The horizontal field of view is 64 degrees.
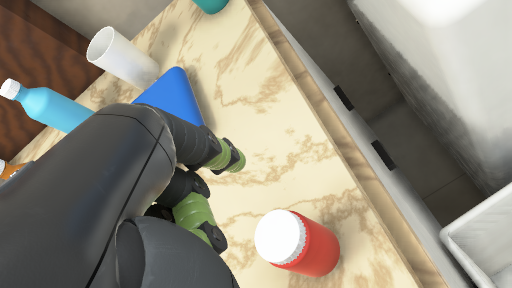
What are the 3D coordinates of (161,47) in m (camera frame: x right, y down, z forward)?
(-0.182, -0.186, 0.787)

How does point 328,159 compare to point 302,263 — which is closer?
point 302,263

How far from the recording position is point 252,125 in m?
0.578

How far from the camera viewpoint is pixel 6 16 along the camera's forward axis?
725 mm

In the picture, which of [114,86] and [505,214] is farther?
[114,86]

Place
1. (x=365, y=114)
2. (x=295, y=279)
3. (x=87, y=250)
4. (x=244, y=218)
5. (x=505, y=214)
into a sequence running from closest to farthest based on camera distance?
(x=87, y=250), (x=295, y=279), (x=244, y=218), (x=505, y=214), (x=365, y=114)

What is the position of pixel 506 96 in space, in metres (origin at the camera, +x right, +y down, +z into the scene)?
(0.364, -0.069, 0.594)

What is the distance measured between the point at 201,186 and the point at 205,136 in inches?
0.98

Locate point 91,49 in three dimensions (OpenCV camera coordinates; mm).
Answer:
(-288, -166, 715)

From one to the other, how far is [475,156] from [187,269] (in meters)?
0.824

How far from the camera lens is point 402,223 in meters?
0.437

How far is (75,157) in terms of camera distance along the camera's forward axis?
4.01 inches

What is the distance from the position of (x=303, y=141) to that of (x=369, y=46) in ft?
2.614

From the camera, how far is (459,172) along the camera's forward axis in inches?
49.57

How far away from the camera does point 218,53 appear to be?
68.2cm

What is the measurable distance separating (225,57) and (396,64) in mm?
460

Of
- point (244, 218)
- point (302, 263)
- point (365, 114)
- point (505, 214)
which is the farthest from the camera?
point (365, 114)

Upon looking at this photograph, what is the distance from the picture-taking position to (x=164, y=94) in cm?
66.3

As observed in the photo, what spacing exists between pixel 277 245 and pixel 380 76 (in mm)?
1073

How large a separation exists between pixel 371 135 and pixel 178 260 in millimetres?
1058

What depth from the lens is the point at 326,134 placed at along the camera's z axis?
19.98 inches

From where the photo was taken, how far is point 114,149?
0.356 feet

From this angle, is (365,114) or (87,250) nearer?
(87,250)
